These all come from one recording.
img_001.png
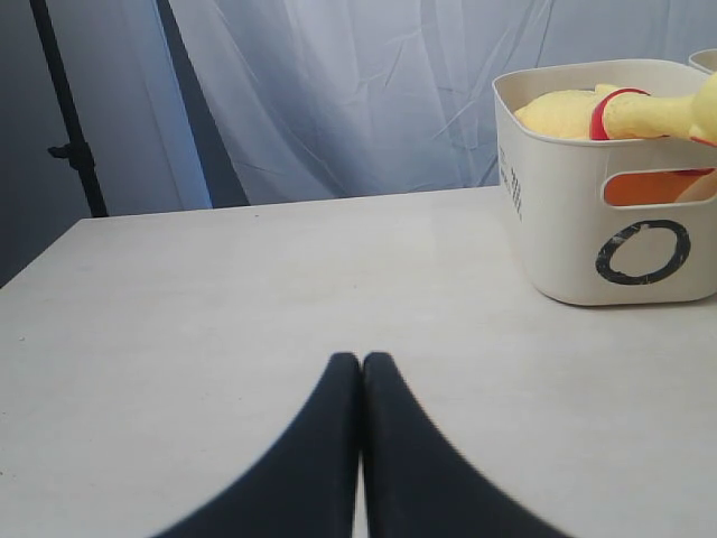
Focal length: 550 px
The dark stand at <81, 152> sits 32.0 inches from the camera.
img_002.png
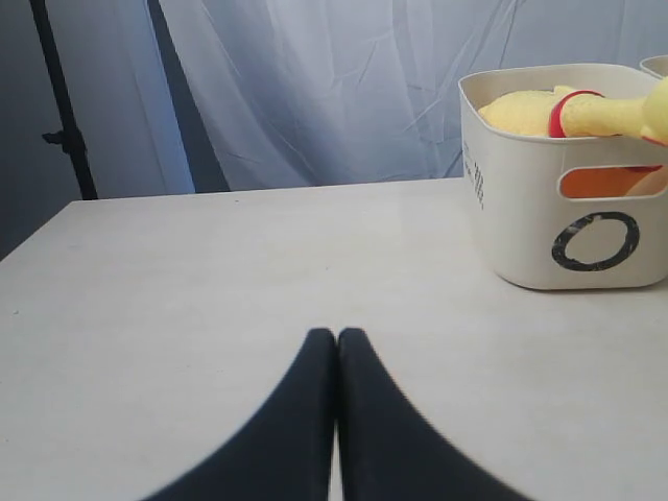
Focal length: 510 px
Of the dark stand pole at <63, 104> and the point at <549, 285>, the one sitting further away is the dark stand pole at <63, 104>.
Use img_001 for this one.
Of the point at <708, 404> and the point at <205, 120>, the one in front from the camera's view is the point at <708, 404>.
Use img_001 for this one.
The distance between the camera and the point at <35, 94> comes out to 41.4 inches.
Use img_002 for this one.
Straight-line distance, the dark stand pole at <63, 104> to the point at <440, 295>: 25.7 inches.
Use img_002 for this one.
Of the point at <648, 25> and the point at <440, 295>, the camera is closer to the point at <440, 295>.
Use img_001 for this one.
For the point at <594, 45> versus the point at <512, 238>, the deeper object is the point at <594, 45>.
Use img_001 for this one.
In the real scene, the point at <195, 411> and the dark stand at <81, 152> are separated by 22.2 inches, point to point.
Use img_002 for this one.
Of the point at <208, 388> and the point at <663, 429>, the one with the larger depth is the point at <208, 388>.
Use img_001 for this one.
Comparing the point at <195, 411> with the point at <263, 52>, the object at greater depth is the point at <263, 52>.
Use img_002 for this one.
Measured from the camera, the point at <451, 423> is 13.4 inches away.
